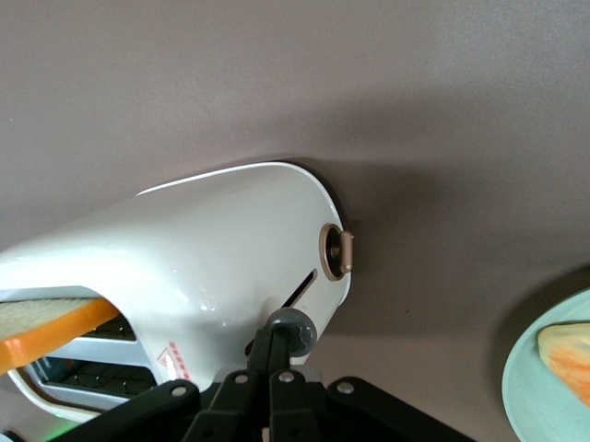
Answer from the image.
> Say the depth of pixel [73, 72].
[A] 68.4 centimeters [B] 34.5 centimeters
B
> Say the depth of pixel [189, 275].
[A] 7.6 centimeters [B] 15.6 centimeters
B
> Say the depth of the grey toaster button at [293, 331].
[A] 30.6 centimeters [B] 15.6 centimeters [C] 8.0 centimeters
B
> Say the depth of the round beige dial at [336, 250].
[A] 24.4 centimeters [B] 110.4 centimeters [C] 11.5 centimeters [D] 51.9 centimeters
A
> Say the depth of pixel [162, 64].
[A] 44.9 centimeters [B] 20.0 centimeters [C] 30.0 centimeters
C
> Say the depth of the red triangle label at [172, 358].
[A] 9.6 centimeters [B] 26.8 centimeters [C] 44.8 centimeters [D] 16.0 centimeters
D
